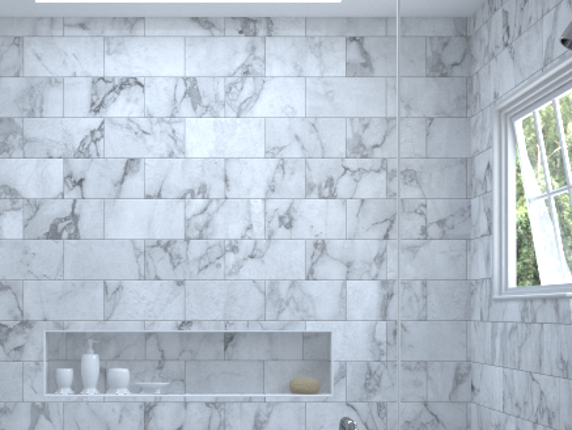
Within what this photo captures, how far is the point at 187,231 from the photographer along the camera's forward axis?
672 centimetres

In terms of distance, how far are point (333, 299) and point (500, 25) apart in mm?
2026

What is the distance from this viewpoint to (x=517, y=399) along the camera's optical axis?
599 centimetres

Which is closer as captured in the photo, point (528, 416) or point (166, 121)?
point (528, 416)

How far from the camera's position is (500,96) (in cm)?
705

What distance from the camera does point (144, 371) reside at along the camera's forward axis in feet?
20.9

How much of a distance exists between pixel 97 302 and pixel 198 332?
593 mm

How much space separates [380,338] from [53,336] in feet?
6.05

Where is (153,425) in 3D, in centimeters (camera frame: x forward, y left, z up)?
(613, 71, -112)

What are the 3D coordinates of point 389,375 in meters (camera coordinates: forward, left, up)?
(6.46, -0.57, -0.89)

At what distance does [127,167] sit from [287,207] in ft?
3.22

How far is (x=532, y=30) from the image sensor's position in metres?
6.94

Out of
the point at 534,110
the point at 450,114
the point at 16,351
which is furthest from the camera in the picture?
the point at 450,114

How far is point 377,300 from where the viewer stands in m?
6.66

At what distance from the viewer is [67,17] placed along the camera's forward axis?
7.39 metres

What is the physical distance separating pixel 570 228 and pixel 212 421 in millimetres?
2194

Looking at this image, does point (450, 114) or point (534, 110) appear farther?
point (450, 114)

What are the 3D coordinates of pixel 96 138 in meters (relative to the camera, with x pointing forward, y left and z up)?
(6.99, 1.15, 0.46)

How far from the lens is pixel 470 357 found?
21.7 feet

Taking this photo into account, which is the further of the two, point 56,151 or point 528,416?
point 56,151

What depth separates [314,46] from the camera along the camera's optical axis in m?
7.42

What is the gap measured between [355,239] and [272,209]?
1.68ft

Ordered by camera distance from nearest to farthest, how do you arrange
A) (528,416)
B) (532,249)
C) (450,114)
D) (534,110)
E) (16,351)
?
1. (528,416)
2. (16,351)
3. (534,110)
4. (450,114)
5. (532,249)
